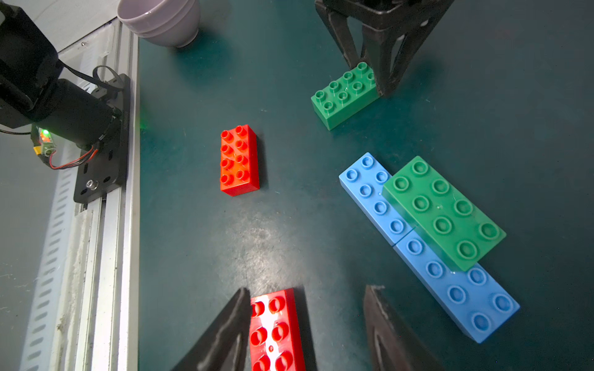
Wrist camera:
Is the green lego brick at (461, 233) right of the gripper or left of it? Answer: Right, I think.
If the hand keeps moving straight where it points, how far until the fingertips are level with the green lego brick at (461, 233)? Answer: The green lego brick at (461, 233): 1.5 inches.
